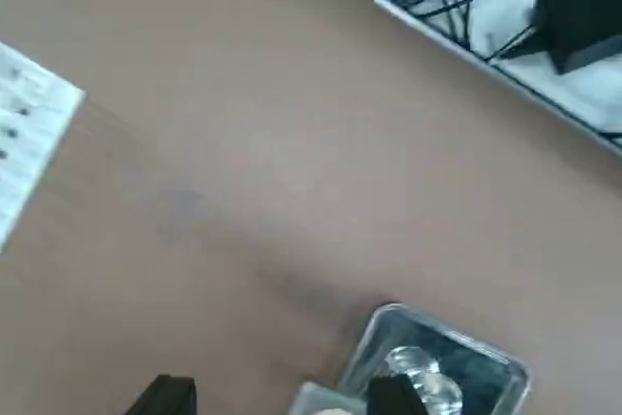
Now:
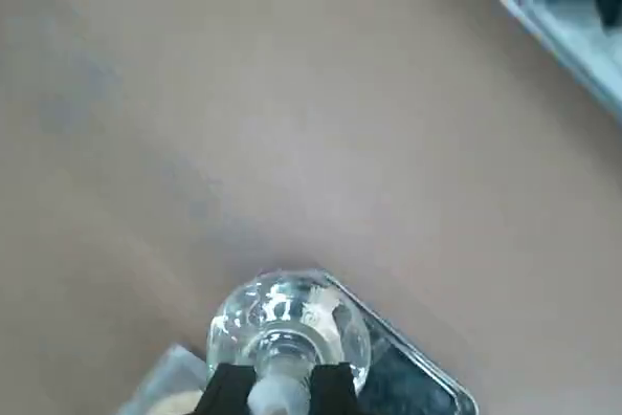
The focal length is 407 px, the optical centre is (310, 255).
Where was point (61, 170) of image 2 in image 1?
[176, 274]
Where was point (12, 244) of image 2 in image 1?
[154, 338]
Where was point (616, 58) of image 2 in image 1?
[571, 86]
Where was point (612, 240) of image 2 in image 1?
[598, 222]
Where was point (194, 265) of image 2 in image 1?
[296, 319]
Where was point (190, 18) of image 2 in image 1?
[244, 135]
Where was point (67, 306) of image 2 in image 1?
[208, 372]
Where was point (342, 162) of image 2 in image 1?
[387, 216]
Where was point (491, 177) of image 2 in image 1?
[499, 199]
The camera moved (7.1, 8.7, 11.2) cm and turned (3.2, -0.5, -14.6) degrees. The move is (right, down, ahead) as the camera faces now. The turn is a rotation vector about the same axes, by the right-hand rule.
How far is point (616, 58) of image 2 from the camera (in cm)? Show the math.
Same point in image 1: (571, 86)
Lens distortion: small
Corrected for the turn = (571, 86) rotated by (-3.2, 0.5, 14.6) degrees = (603, 181)
Parallax in y = 181 - 58 = 123 px
Pixels from centre = 181 - 255 = -74 px
Depth = (focal length × move down - pixels from centre × move ahead) / parallax = (407 × 8.7 - (-74) × 11.2) / 123 = (3540.9 - (-828.8)) / 123 = 4369.7 / 123 = 35.5 cm
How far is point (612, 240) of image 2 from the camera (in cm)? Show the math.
Same point in image 1: (598, 222)
Lens distortion: small
Corrected for the turn = (598, 222) rotated by (-3.2, 0.5, 14.6) degrees = (600, 319)
Parallax in y = 319 - 240 = 79 px
Pixels from centre = 319 - 255 = 64 px
Depth = (focal length × move down - pixels from centre × move ahead) / parallax = (407 × 8.7 - 64 × 11.2) / 79 = (3540.9 - 716.8) / 79 = 2824.1 / 79 = 35.7 cm
